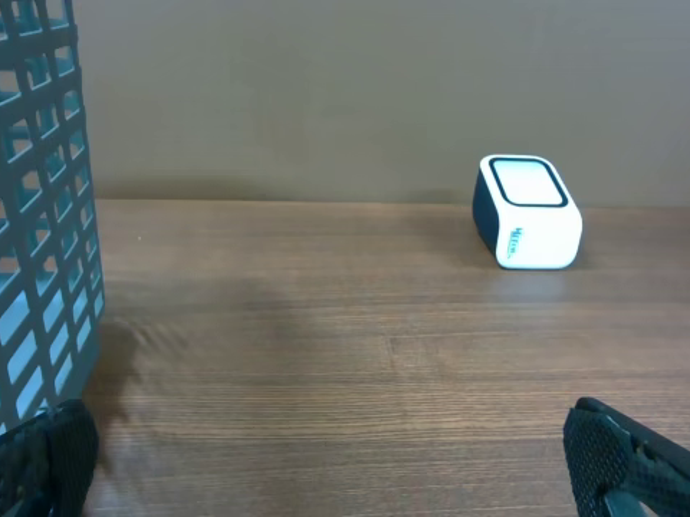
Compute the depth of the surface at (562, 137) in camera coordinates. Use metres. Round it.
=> 0.61 metres.
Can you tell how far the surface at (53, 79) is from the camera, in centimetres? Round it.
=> 23 centimetres.
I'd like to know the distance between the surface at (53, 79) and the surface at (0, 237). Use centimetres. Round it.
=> 9 centimetres.
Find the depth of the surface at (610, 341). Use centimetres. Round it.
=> 40 centimetres.
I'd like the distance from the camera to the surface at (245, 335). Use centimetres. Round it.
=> 38 centimetres.
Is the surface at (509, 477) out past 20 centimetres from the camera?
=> Yes.
